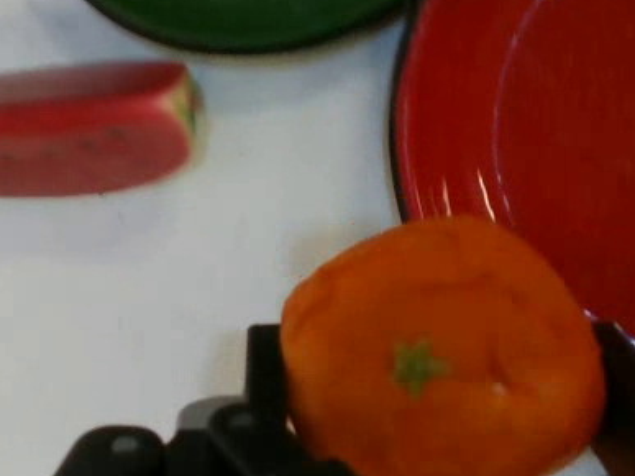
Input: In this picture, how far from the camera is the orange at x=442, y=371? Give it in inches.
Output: 6.1
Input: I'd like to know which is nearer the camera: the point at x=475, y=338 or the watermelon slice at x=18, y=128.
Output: point at x=475, y=338
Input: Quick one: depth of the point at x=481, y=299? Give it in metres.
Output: 0.161
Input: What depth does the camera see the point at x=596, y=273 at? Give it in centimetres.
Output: 37.2
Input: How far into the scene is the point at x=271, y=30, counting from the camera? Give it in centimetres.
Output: 38.2
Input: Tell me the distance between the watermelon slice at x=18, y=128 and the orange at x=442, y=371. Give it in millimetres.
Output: 247
